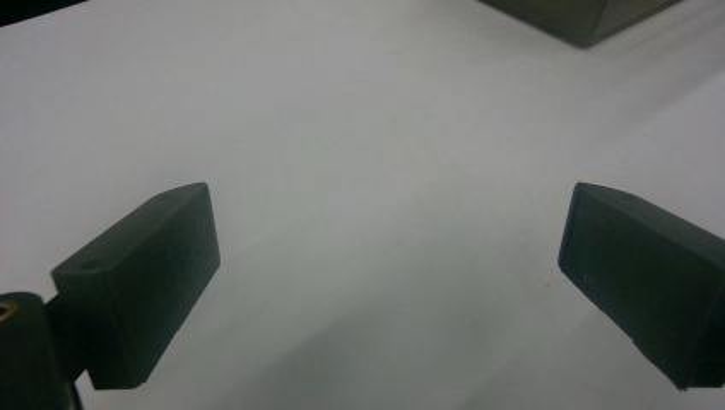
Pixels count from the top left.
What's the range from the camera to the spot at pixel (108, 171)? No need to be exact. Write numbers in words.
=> Eighteen centimetres
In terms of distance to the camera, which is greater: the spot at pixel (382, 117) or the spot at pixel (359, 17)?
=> The spot at pixel (359, 17)
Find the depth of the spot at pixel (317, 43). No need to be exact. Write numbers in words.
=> Twenty-three centimetres
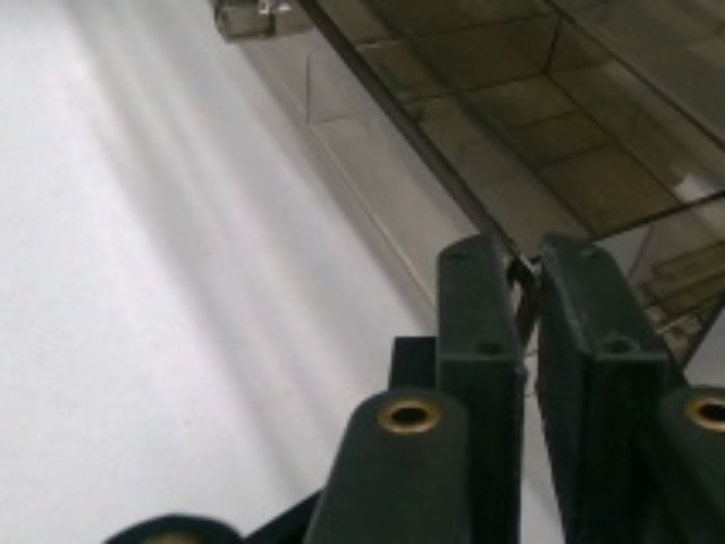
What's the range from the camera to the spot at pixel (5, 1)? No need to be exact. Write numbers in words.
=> Twenty-six centimetres
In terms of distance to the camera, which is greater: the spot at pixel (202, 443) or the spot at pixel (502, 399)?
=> The spot at pixel (202, 443)
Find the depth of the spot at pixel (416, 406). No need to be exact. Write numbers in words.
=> Seven centimetres
